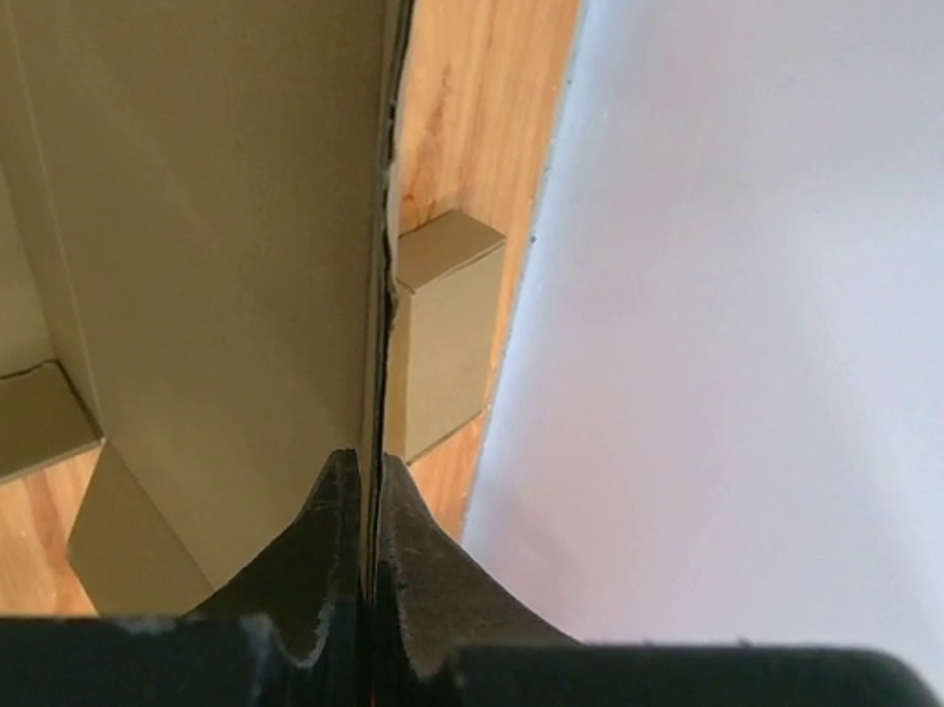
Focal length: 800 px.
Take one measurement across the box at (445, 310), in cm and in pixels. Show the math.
True span ≈ 18.8 cm
Endpoints: (432, 445), (455, 212)
Span in the image = √((455 − 432)² + (445 − 212)²) = 234 px
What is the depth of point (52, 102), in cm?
23.4
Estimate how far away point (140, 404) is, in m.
0.27
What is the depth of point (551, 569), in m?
0.88
